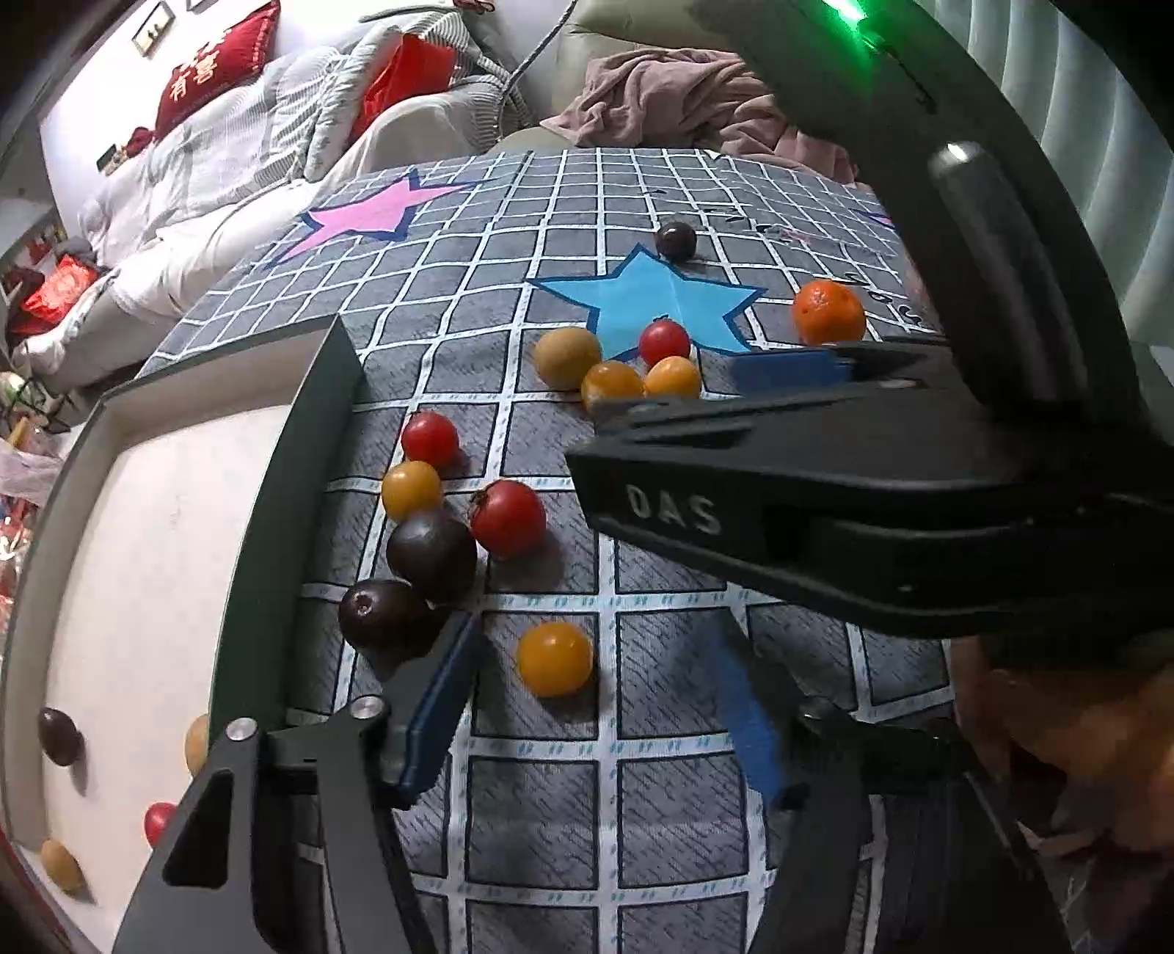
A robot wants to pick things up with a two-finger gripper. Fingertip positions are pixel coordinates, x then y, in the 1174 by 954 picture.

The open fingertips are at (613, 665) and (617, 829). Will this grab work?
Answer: No

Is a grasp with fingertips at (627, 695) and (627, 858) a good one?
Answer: No

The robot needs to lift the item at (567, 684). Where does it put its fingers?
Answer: [[480, 662], [630, 665]]

